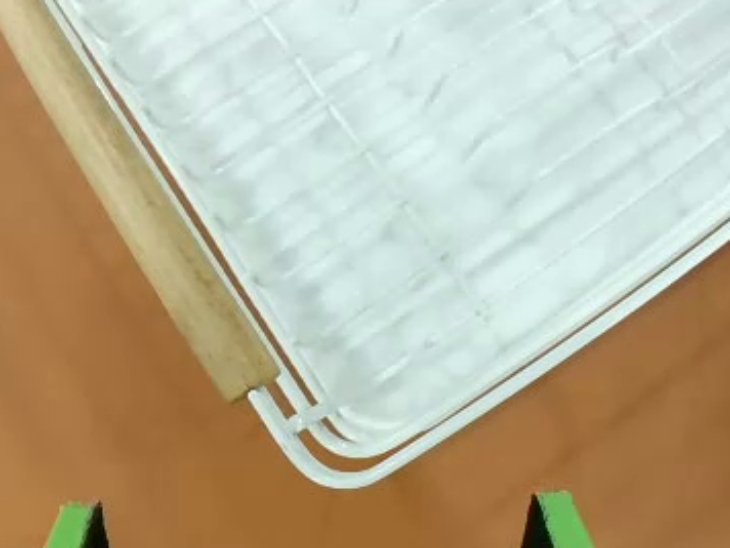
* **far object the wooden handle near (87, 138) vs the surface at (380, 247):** The surface at (380, 247).
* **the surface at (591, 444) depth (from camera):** 29 centimeters.
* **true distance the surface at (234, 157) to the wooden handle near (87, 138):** 13 centimeters.
